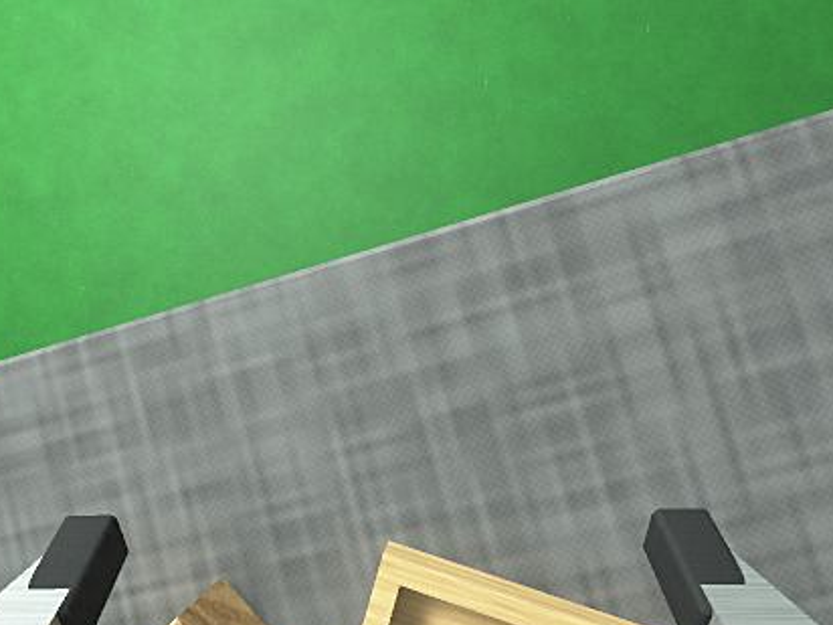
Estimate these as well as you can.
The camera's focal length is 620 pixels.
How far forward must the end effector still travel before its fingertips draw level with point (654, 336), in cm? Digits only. 6.1
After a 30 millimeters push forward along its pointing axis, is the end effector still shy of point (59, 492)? Yep
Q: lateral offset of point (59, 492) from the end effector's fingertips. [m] left by 0.097
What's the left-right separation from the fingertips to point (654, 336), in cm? right by 7.1
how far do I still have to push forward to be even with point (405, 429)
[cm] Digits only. 5.4
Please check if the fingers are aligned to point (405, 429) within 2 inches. Yep
